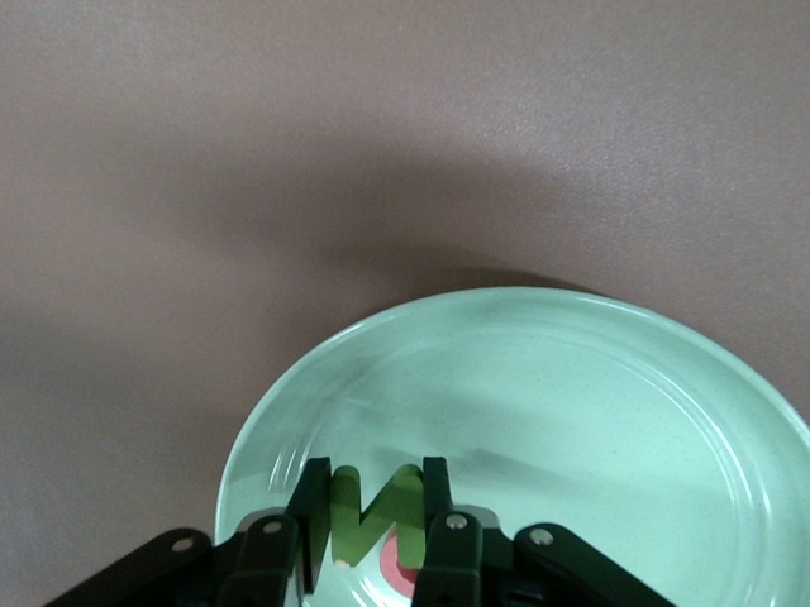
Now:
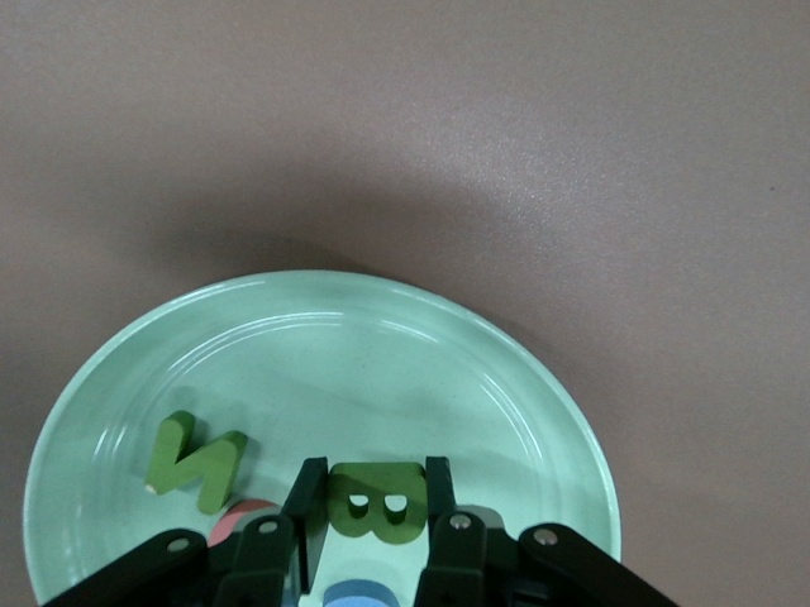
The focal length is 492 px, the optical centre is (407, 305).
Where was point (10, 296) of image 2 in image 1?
[184, 319]
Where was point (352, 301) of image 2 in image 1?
[534, 314]
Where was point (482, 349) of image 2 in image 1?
[679, 360]
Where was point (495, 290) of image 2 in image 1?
[685, 293]
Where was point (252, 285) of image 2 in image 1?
[436, 303]
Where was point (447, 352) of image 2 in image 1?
[632, 362]
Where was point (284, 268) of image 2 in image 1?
[452, 280]
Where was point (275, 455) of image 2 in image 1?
hidden
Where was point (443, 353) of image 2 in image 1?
[627, 364]
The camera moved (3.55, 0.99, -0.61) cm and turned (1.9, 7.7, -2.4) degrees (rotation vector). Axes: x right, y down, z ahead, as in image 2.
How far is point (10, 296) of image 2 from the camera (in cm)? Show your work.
Same point in image 1: (184, 319)
Lens distortion: small
Without the rotation = (184, 319) rotated by (-1.9, -7.7, 2.4) degrees = (97, 326)
Parallax in x = 97 - 10 = 87 px
Pixels from centre = 97 - 407 = -310 px
Depth = (focal length × move right - pixels from centre × move ahead) / parallax = (492 × 3.55 - (-310) × (-0.61)) / 87 = (1746.6 - 189.1) / 87 = 1557.5 / 87 = 17.9 cm
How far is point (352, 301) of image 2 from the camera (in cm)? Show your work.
Same point in image 1: (534, 314)
Lens distortion: small
Without the rotation = (534, 314) rotated by (-1.9, -7.7, 2.4) degrees = (465, 334)
Parallax in x = 465 - 352 = 113 px
Pixels from centre = 465 - 407 = 58 px
Depth = (focal length × move right - pixels from centre × move ahead) / parallax = (492 × 3.55 - 58 × (-0.61)) / 113 = (1746.6 - (-35.38)) / 113 = 1781.98 / 113 = 15.8 cm
